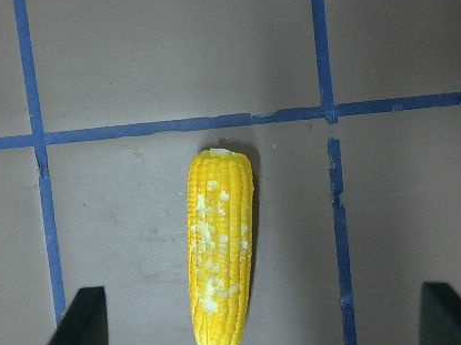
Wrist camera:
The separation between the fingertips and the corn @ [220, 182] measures 8.4in.
